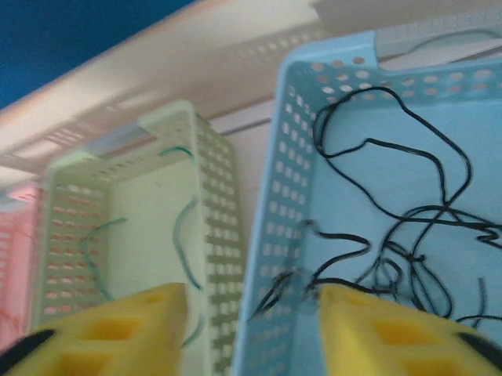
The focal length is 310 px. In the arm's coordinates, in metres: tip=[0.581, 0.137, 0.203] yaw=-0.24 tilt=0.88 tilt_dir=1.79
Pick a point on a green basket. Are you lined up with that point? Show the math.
Green basket: at (115, 201)
Going straight down, the gripper lands at: (356, 288)
Error right in the picture: about -0.287 m
Error up in the picture: about 0.102 m
Picture right, in the arm's axes = (cos(yaw), sin(yaw)) = (cos(-0.24), sin(-0.24)) = (0.971, -0.238)
Picture up, in the arm's axes = (-sin(yaw), cos(yaw)) = (0.238, 0.971)
Move = error right * picture right + error up * picture up = -0.287 * (0.971, -0.238) + 0.102 * (0.238, 0.971) = (-0.254, 0.167) m
Goal = tip + move = (0.581, 0.137) + (-0.254, 0.167) = (0.327, 0.304) m
Distance to move = sqrt((-0.254)^2 + 0.167^2) = 0.304 m
Lined up (within 0.02 m)? 0.304 >= 0.02, so no
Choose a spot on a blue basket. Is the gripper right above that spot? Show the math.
Blue basket: at (456, 95)
Going straight down, the gripper lands at: (356, 288)
Error right in the picture: about 0.088 m
Error up in the picture: about 0.138 m
Picture right, in the arm's axes = (cos(yaw), sin(yaw)) = (cos(-0.24), sin(-0.24)) = (0.971, -0.238)
Picture up, in the arm's axes = (-sin(yaw), cos(yaw)) = (0.238, 0.971)
Move = error right * picture right + error up * picture up = 0.088 * (0.971, -0.238) + 0.138 * (0.238, 0.971) = (0.118, 0.113) m
Goal = tip + move = (0.581, 0.137) + (0.118, 0.113) = (0.699, 0.250) m
Distance to move = sqrt(0.118^2 + 0.113^2) = 0.163 m
Lined up (within 0.02 m)? 0.163 >= 0.02, so no
